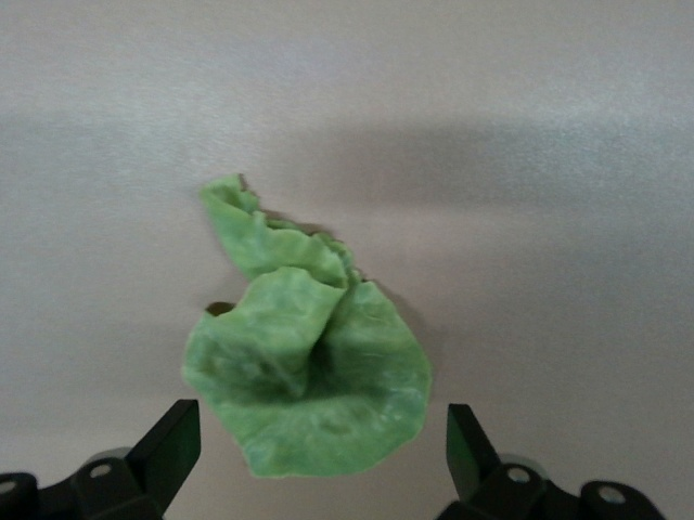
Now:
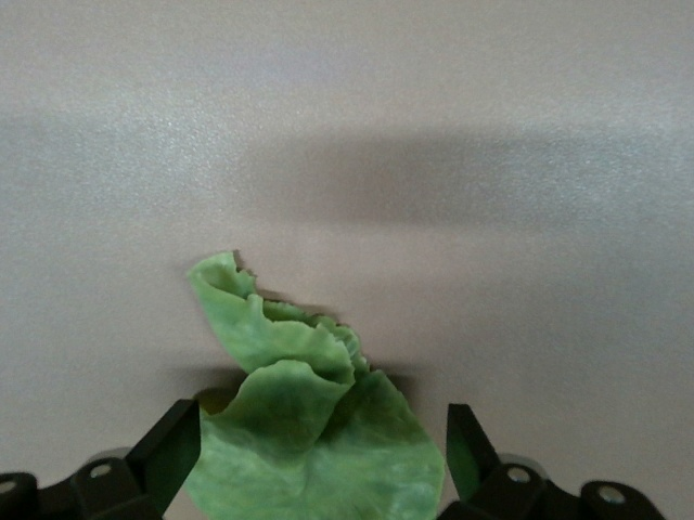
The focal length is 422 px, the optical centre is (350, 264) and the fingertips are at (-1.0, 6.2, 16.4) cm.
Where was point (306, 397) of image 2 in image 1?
[305, 299]
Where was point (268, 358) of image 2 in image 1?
[270, 267]
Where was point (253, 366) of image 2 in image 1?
[257, 274]
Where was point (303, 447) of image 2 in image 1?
[303, 347]
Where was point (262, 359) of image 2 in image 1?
[266, 268]
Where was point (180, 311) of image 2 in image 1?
[192, 230]
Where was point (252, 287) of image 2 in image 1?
[255, 206]
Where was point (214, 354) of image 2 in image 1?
[223, 275]
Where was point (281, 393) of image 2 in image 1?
[282, 296]
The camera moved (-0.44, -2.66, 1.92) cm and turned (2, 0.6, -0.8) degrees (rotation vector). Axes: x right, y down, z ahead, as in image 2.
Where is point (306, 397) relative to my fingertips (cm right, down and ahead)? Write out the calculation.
Match in image 1: (305, 299)
Lens distortion: small
Corrected for the turn = (305, 299) rotated by (-2, -0.6, 0.8) degrees = (300, 313)
Shift in y = 313 - 397 = -84 px
Pixels from centre = 313 - 264 = 49 px
Depth = (focal length * move down - pixels from centre * move ahead) / shift = (422 * (-2.66) - 49 * 1.92) / (-84) = (-1122.52 - 94.08) / (-84) = -1216.6 / (-84) = 14.5 cm
Right of the camera = (x - centre x) * depth / focal length = (306 - 350) * 14.5 / 422 = -1.5 cm
Down from the camera = (y - centre y) * depth / focal length = (397 - 264) * 14.5 / 422 = 4.6 cm
Offset = (right, down, depth) - fingertips = (-1.5, 4.6, 14.5) - (-1.0, 6.2, 16.4) = (-0.5, -1.6, -1.9) cm
If I closed now, would that point be between the fingertips? no
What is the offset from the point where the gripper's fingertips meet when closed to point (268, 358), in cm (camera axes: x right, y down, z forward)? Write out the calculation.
Match in image 1: (270, 267)
Lens distortion: small
Corrected for the turn = (270, 267) rotated by (-2, -0.6, 0.8) degrees = (265, 281)
Shift in y = 281 - 358 = -77 px
Pixels from centre = 281 - 264 = 17 px
Depth = (focal length * move down - pixels from centre * move ahead) / shift = (422 * (-2.66) - 17 * 1.92) / (-77) = (-1122.52 - 32.64) / (-77) = -1155.16 / (-77) = 15.0 cm
Right of the camera = (x - centre x) * depth / focal length = (268 - 350) * 15.0 / 422 = -2.9 cm
Down from the camera = (y - centre y) * depth / focal length = (358 - 264) * 15.0 / 422 = 3.3 cm
Offset = (right, down, depth) - fingertips = (-2.9, 3.3, 15.0) - (-1.0, 6.2, 16.4) = (-1.9, -2.9, -1.4) cm
If I closed now, would that point be between the fingertips? no
